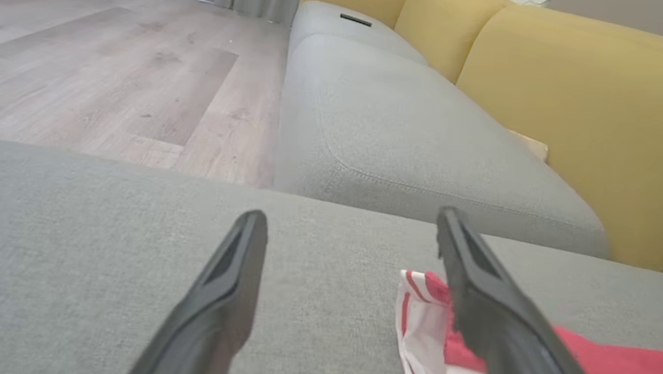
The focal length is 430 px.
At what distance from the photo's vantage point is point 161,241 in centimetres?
31.2

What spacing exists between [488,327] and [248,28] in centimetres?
319.3

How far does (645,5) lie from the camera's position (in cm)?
123.9

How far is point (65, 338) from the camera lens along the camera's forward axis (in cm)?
22.4

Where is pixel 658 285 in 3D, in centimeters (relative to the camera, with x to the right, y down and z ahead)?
(40.0, 12.1, 50.5)

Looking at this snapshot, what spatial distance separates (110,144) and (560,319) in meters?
1.116

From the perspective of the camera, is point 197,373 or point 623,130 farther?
point 623,130

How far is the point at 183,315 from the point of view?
7.5cm

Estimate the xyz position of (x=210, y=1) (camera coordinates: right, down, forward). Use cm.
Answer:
(-96.6, -148.2, 346.7)

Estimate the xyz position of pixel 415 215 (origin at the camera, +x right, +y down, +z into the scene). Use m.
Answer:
(0.127, 0.044, 0.650)

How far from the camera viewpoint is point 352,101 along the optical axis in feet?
2.809

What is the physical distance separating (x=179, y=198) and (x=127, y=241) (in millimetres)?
77

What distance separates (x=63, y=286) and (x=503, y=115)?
125.6 centimetres

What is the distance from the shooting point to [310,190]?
664 millimetres

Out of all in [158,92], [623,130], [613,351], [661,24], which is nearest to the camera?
[613,351]

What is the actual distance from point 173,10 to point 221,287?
3.100 meters

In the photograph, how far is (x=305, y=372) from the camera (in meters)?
0.244

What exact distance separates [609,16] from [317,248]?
1523 millimetres

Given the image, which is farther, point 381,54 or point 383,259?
point 381,54

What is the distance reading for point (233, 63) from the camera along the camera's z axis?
2142mm

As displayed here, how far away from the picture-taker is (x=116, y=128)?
3.989 feet

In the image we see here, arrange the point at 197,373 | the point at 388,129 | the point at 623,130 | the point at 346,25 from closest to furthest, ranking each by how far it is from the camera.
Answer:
1. the point at 197,373
2. the point at 388,129
3. the point at 623,130
4. the point at 346,25

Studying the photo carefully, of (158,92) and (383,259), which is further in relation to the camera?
(158,92)
